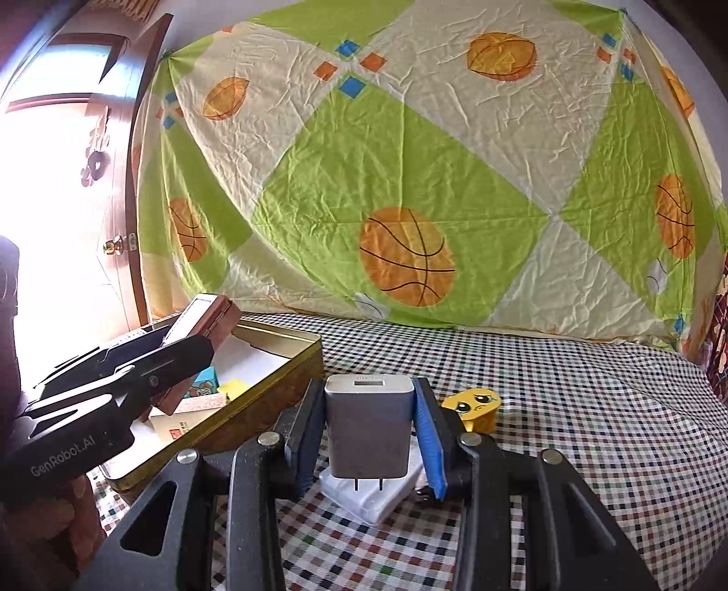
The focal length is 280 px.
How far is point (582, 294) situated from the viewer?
35.9cm

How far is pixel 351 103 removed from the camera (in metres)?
0.375

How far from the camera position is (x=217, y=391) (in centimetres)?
26.1

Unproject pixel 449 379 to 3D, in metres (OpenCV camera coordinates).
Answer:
(0.102, 0.083, 0.331)

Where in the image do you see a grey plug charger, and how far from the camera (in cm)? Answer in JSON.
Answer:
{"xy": [369, 428], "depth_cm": 10.9}

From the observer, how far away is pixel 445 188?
38.3 centimetres

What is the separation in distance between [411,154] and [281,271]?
12.82 inches

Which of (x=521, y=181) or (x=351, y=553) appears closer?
(x=351, y=553)

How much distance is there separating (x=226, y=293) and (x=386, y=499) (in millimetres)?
560

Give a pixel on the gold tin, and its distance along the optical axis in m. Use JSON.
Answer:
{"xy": [282, 337], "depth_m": 0.372}

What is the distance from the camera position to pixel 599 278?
1.120ft

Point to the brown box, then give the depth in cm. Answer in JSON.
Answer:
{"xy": [207, 316], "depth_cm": 13.2}

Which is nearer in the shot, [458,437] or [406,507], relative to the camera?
[458,437]

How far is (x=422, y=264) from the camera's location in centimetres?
42.8

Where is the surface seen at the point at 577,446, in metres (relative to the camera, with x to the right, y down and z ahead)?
(0.200, 0.127, 0.187)

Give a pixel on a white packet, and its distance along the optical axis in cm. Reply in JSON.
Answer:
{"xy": [378, 498], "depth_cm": 15.4}

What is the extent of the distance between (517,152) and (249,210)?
19.46 inches

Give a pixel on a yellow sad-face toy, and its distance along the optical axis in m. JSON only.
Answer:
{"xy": [473, 407], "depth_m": 0.226}

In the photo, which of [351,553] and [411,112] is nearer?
[351,553]

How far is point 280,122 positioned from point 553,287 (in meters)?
0.557

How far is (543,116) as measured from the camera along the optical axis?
295mm

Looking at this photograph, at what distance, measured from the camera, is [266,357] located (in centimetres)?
37.6
